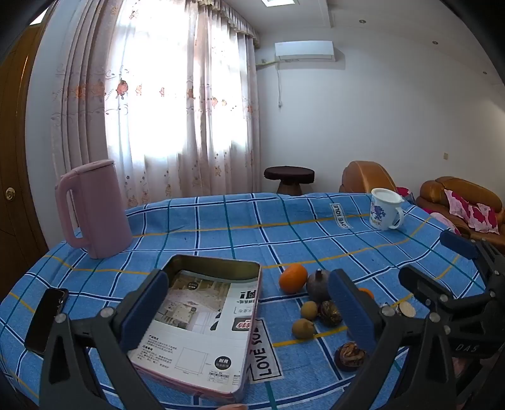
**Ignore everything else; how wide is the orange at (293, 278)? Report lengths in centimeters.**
4.7cm

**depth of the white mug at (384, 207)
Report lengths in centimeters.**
41.6cm

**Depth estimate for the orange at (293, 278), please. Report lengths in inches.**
10.4in

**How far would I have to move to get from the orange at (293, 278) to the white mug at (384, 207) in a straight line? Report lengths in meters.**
0.352m

